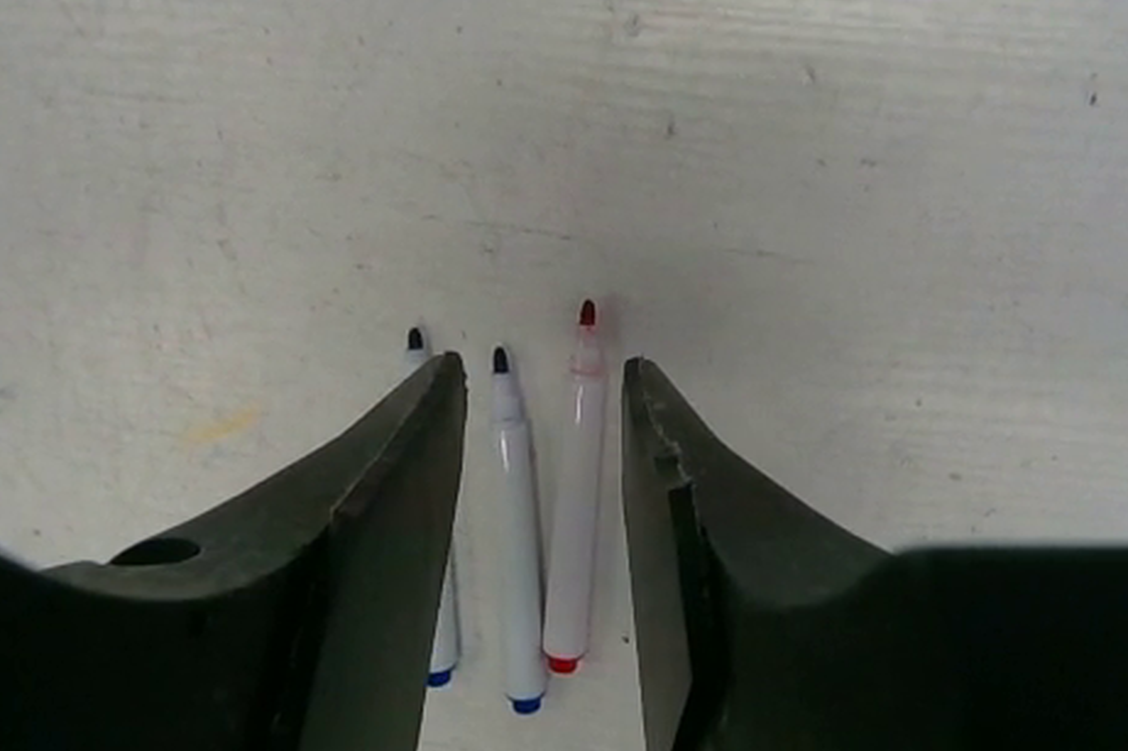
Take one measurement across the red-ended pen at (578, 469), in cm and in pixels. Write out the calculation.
Physical size ≈ 9.0 cm
Edge pixels: (564, 674), (590, 298)
Size in the image = sqrt((590 - 564)^2 + (674 - 298)^2) = 377 px
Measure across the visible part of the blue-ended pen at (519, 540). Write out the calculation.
Physical size ≈ 8.4 cm
Edge pixels: (512, 362), (526, 712)
Size in the image = sqrt((526 - 512)^2 + (712 - 362)^2) = 350 px
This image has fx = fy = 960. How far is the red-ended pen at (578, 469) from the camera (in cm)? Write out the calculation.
Distance from the camera = focal length * physical size / size in the image = 960 * 9.0 / 377 = 22.9 cm
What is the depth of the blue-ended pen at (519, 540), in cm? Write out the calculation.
Distance from the camera = focal length * physical size / size in the image = 960 * 8.4 / 350 = 23.0 cm
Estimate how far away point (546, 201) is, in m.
0.209
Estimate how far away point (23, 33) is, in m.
0.227
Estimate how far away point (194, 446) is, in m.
0.239
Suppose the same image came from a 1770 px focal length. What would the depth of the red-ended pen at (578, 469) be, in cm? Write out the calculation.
Distance from the camera = focal length * physical size / size in the image = 1770 * 9.0 / 377 = 42.3 cm
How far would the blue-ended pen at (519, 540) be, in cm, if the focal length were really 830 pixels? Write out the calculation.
Distance from the camera = focal length * physical size / size in the image = 830 * 8.4 / 350 = 19.9 cm
